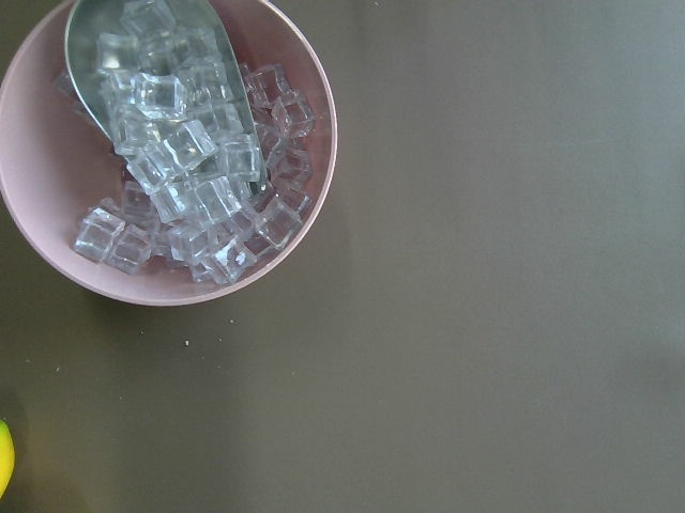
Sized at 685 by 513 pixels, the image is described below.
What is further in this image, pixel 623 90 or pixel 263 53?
pixel 623 90

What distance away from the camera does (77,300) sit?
14.83 inches

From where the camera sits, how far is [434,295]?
1.261 feet

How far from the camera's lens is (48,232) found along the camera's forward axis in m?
0.298

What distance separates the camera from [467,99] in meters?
0.392

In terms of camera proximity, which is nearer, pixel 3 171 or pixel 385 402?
pixel 3 171

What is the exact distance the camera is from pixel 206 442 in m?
0.374

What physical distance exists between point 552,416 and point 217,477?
0.260 m

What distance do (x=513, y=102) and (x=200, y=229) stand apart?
0.860 feet

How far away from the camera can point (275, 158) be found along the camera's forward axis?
13.29 inches

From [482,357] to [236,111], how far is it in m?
0.254

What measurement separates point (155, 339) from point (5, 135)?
17.0cm

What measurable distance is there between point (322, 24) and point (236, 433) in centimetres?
32.5

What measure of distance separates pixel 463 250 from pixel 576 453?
17.9cm

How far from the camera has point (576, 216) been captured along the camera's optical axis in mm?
390

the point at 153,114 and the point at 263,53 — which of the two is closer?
the point at 153,114

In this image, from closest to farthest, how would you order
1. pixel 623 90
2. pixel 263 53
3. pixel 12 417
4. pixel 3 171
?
pixel 3 171, pixel 263 53, pixel 12 417, pixel 623 90

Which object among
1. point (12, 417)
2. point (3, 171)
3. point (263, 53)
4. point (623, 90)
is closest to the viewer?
point (3, 171)

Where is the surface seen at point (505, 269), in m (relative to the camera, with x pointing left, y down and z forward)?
(-0.126, 0.012, 0.386)

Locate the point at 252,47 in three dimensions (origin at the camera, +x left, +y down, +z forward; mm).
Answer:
(63, -142, 337)

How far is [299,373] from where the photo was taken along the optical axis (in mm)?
379

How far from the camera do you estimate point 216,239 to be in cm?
30.2

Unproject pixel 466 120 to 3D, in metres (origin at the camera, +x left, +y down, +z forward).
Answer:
(-0.097, -0.107, 0.391)
